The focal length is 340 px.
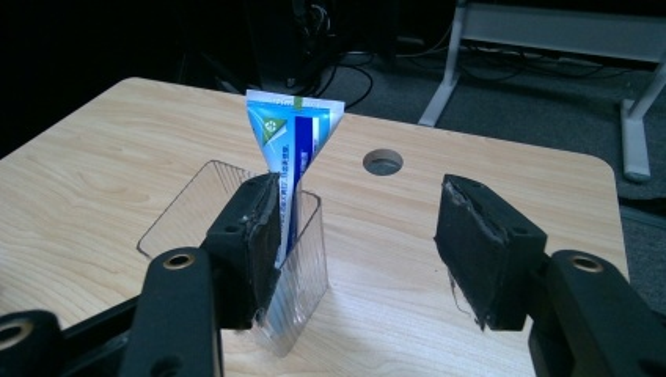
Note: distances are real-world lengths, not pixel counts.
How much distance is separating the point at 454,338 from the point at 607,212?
215 millimetres

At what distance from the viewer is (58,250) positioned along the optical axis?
383mm

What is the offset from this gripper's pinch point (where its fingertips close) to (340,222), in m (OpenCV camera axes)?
(-0.001, 0.030, 0.257)

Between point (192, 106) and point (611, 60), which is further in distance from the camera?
point (611, 60)

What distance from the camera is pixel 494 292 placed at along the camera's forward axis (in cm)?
7.4

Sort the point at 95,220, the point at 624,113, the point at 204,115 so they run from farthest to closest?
the point at 624,113, the point at 204,115, the point at 95,220

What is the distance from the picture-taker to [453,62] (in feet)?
4.903

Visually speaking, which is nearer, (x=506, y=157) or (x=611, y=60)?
(x=506, y=157)

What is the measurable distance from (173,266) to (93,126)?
2.030 feet

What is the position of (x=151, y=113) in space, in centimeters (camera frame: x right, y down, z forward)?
(-29.9, -12.3, 56.2)

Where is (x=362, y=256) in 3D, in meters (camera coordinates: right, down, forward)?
(0.029, 0.068, 0.338)

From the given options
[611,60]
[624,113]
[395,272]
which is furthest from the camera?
[611,60]

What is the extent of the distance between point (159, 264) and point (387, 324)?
26.0 centimetres

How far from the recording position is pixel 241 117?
52.9 centimetres

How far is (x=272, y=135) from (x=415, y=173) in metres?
0.253

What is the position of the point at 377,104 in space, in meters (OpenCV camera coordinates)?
(0.212, -0.392, 1.597)

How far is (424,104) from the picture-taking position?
1.556 m

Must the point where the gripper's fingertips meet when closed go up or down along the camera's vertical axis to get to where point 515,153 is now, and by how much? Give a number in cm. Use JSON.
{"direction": "up", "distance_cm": 4.9}

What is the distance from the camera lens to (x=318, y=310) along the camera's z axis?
1.001 feet

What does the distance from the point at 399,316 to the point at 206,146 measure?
34.9 cm

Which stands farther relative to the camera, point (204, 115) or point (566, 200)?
point (204, 115)

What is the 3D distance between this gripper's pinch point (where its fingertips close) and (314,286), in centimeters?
18.9

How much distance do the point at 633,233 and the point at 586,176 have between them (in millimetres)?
892

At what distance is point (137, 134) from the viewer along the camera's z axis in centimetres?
52.6

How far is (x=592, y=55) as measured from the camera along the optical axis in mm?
1592

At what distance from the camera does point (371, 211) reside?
37.6 cm

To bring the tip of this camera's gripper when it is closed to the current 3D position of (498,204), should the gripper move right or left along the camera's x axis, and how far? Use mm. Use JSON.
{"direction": "right", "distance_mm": 31}
